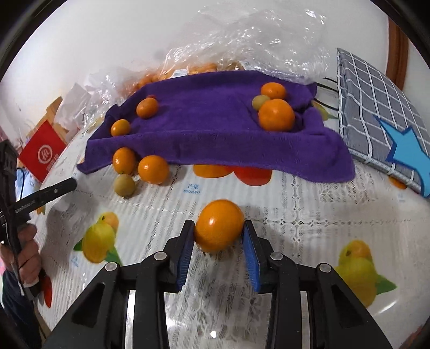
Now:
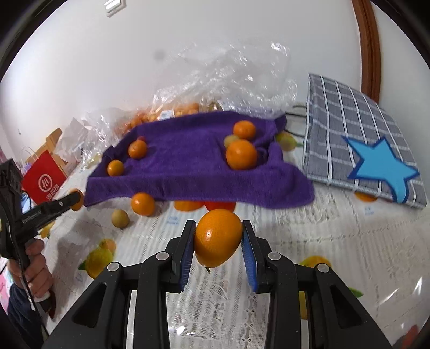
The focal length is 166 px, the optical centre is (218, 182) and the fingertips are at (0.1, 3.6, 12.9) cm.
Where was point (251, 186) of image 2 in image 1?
[292, 153]
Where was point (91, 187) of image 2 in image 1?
[91, 151]
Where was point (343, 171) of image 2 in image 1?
[381, 151]
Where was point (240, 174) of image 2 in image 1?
[279, 136]
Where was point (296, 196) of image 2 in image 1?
[338, 170]
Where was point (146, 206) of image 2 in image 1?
[157, 172]
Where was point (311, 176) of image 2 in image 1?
[352, 151]
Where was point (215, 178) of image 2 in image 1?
[248, 139]
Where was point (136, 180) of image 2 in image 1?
[147, 138]
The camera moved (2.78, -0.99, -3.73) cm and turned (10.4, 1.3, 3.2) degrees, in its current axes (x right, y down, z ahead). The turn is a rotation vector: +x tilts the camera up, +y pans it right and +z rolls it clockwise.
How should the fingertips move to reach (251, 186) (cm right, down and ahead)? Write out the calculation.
Match in image 1: (292, 153)
Lens distortion: too large to triangulate
Estimated depth ≈ 17.8 cm
Right of the camera = (x - centre x) · depth / focal length = (251 - 218) · 17.8 / 166 = 3.5 cm
Down from the camera = (y - centre y) · depth / focal length = (186 - 182) · 17.8 / 166 = 0.4 cm
Offset = (right, down, depth) - fingertips = (3.5, 0.4, 17.8) - (0.1, 3.6, 12.9) = (3.4, -3.2, 4.9) cm
Would the fingertips close on that exact spot? no
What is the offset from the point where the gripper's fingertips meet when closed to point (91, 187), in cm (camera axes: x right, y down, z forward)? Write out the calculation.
Match in image 1: (91, 151)
Lens distortion: too large to triangulate
Estimated depth ≈ 23.8 cm
Right of the camera ≈ -23.3 cm
Down from the camera ≈ 0.9 cm
Offset = (right, down, depth) - fingertips = (-23.3, 0.9, 23.8) - (0.1, 3.6, 12.9) = (-23.4, -2.7, 10.9) cm
Would the fingertips close on that exact spot? no
